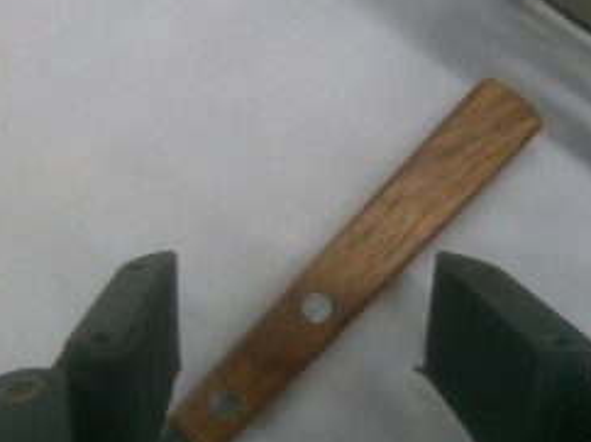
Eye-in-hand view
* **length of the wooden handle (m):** 0.10
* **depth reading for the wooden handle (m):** 0.11
